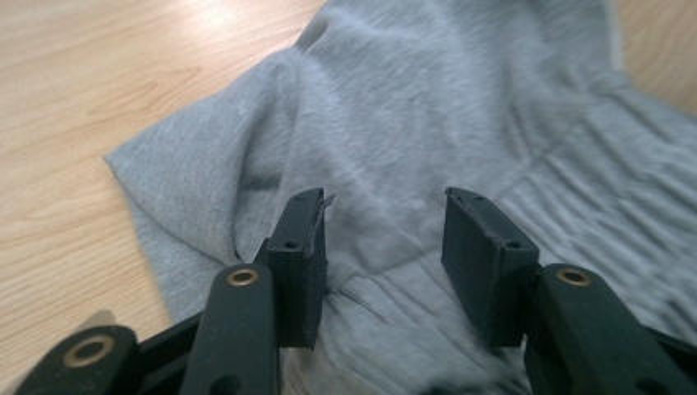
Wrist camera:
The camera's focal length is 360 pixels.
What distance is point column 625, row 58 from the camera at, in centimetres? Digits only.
24.0

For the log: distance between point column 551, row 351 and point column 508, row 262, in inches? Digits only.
0.7

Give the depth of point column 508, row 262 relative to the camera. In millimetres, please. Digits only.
72

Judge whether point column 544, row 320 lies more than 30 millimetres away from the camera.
Yes.

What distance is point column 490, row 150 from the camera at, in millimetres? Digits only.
165

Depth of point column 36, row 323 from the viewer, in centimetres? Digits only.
12.0

